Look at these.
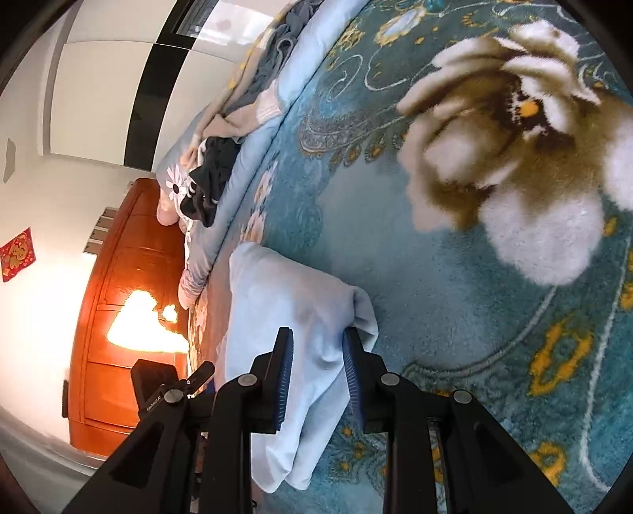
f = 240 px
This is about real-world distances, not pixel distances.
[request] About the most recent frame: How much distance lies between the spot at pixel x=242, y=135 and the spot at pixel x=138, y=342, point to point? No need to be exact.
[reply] around 981 millimetres
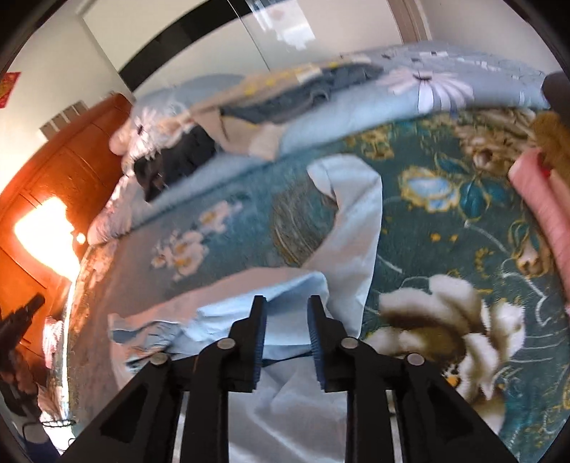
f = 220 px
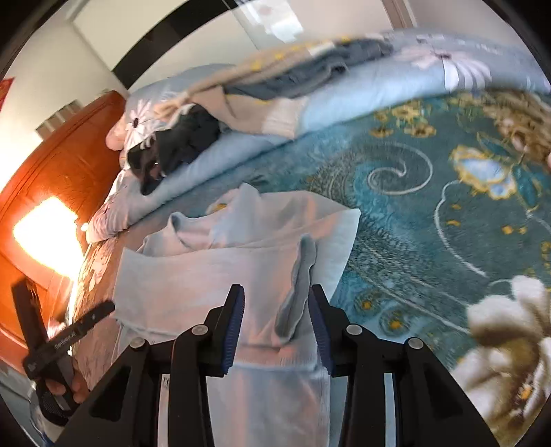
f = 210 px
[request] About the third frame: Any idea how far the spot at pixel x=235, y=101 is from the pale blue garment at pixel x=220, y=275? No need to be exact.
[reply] around 305 millimetres
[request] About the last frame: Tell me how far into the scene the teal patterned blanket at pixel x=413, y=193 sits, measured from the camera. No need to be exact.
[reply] around 161 millimetres
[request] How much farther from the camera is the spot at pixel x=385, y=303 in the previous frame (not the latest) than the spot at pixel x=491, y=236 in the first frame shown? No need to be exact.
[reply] 85 millimetres
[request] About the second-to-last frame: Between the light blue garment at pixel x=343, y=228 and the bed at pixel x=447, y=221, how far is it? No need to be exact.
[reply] around 112 millimetres
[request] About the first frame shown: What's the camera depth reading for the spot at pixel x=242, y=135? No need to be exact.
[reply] around 405 millimetres
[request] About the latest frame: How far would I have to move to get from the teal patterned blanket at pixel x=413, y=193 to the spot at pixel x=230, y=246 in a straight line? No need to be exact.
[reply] around 190 millimetres
